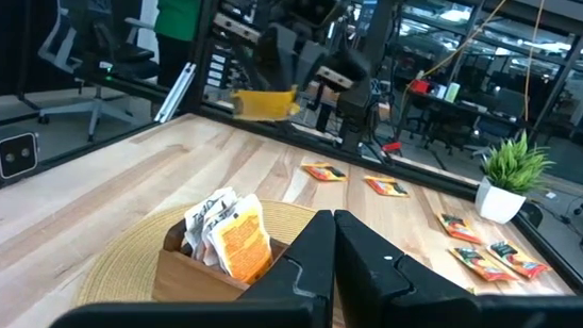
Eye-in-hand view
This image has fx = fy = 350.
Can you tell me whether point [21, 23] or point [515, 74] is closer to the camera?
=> Point [21, 23]
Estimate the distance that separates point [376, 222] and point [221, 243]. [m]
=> 0.32 meters
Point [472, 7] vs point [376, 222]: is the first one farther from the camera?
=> Yes
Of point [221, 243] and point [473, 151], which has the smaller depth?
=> Point [221, 243]
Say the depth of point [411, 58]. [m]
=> 4.06 meters
